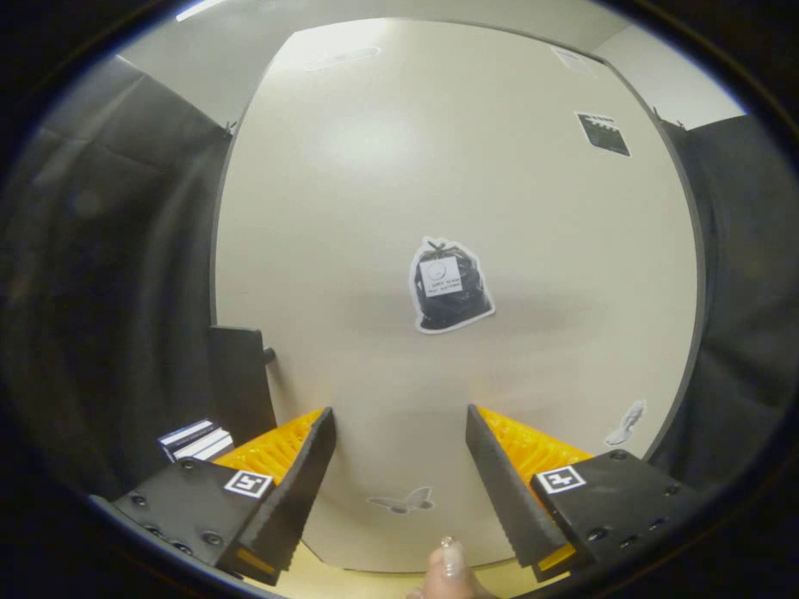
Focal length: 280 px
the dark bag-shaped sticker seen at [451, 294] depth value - 16.0 cm
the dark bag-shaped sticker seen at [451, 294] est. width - 4.3 cm
